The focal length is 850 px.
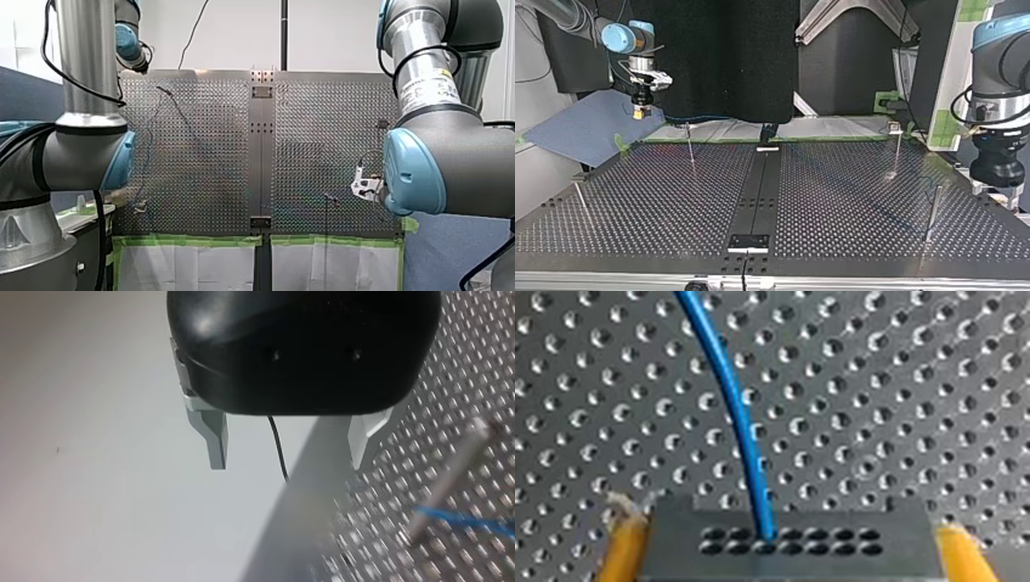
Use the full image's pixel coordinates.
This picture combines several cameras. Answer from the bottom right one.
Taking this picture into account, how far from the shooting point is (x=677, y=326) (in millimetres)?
369

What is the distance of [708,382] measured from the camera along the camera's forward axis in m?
0.386

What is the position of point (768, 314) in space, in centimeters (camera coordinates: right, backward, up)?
(-0.2, -36.7, 5.3)

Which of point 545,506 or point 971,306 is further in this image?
point 545,506

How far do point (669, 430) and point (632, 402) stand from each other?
0.074 ft

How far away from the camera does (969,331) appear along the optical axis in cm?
37.8

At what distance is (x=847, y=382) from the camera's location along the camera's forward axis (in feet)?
1.279

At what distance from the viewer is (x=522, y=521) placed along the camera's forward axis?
42.7 cm

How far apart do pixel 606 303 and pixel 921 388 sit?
0.481 feet

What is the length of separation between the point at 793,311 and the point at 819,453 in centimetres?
7.6

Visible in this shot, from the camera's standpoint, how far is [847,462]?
1.361 feet

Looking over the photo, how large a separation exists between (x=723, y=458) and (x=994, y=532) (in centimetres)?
15.0

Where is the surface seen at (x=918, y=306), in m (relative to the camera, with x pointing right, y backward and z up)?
(0.063, -0.368, 0.057)

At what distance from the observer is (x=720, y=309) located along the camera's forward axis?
365 mm

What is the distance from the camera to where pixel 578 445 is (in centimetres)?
40.2

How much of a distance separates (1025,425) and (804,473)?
0.108 metres

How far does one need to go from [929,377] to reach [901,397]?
1.6cm

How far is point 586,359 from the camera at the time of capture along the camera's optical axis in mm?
381

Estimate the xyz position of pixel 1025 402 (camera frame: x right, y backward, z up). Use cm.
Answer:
(11.9, -39.9, 1.6)
